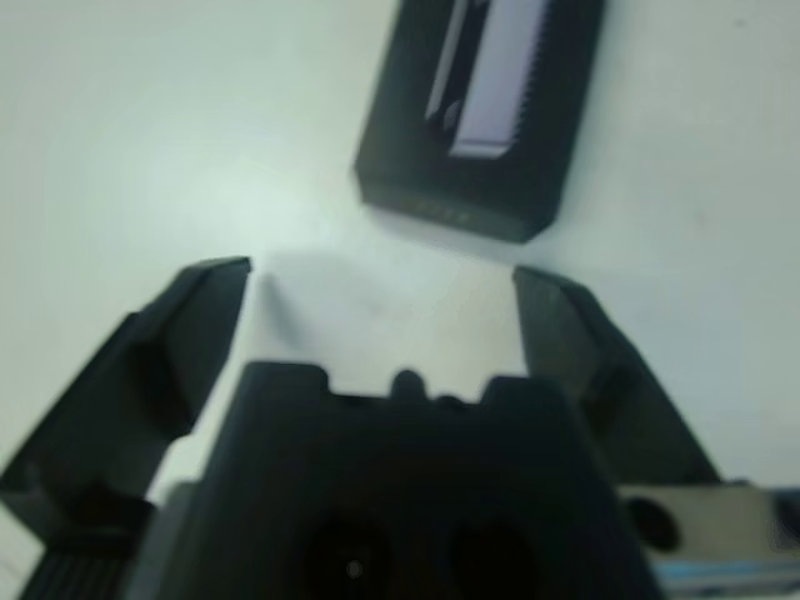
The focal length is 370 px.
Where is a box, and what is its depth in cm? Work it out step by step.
Position in the image: (468, 143)
Edges: (380, 78), (578, 126)
Apparent size = sqrt((578 - 380)^2 + (126 - 78)^2) = 204 px
Actual size ≈ 5.8 cm
Depth = focal length * actual size / apparent size = 370 * 5.8 / 204 = 10.5 cm
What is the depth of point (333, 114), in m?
0.13
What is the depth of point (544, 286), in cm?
10.1
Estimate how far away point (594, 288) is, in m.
0.12
